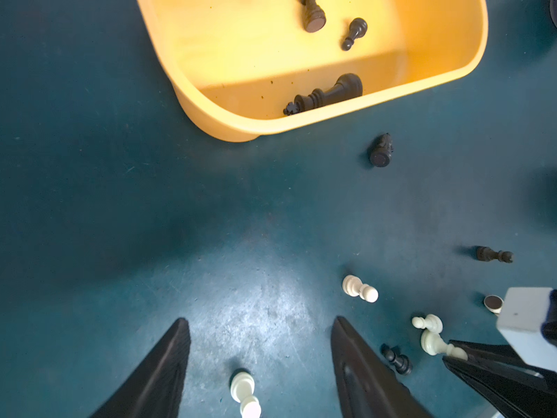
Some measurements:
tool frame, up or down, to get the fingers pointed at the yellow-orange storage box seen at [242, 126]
up
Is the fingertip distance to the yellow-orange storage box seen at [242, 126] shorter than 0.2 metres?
yes
